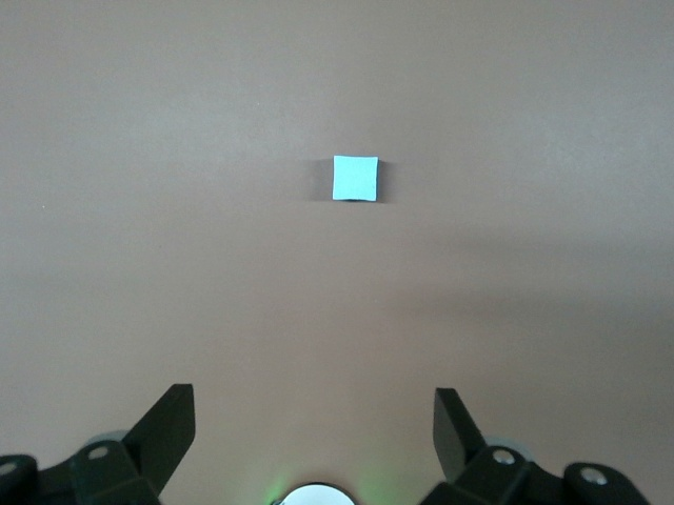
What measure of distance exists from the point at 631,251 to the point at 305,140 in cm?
52.0

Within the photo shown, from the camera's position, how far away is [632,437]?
665mm

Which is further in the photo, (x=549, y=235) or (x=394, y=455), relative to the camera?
(x=394, y=455)

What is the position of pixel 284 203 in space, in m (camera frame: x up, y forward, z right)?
(0.082, 0.628, -0.085)

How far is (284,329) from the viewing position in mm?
666

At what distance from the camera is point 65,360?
697 mm

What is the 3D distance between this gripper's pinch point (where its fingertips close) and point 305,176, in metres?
0.493

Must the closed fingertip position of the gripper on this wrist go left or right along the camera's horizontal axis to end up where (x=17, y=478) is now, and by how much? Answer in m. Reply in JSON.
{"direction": "left", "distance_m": 0.063}

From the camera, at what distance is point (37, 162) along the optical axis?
2.087ft

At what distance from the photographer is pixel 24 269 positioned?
670 millimetres

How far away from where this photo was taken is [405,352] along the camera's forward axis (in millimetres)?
662

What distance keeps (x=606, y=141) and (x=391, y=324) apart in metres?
0.416

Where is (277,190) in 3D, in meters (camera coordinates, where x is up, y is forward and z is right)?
(0.101, 0.626, -0.096)

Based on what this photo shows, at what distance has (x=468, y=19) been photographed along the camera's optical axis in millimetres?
567

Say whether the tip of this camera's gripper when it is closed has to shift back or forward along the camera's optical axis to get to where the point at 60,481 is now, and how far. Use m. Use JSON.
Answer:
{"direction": "back", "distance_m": 0.064}

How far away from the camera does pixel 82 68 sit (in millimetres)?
607

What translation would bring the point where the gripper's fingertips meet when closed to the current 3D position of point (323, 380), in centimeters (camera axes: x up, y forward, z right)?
(-14.3, 51.4, -1.7)

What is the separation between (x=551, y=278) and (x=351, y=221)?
0.321 metres

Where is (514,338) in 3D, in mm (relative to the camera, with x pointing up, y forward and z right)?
(-129, 647, 277)

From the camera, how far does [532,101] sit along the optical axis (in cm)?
58.2

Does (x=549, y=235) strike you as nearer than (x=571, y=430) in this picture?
Yes

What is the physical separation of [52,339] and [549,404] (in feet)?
2.759

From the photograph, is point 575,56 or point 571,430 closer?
point 575,56

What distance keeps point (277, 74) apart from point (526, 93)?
360mm

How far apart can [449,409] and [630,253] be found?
631 millimetres
